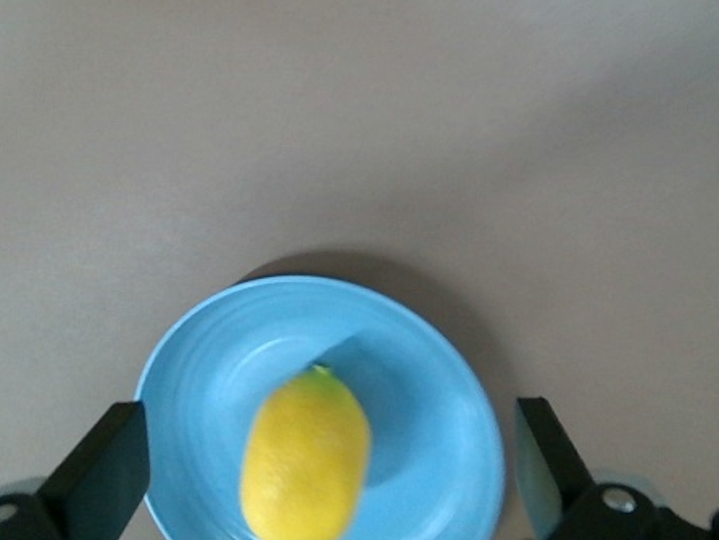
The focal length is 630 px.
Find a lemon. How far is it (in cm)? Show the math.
Pixel: (308, 448)
Edge pixels: (247, 446), (365, 471)
Span in pixels = sqrt((365 - 247)^2 + (471 - 446)^2) = 121 px
True span ≈ 5.8 cm
Depth = focal length * true span / span in pixels = 630 * 5.8 / 121 = 30.2 cm
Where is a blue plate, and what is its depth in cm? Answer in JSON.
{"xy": [432, 494], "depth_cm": 32.4}
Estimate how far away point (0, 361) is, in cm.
37.1
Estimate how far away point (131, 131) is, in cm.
33.6
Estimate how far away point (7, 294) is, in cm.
36.3
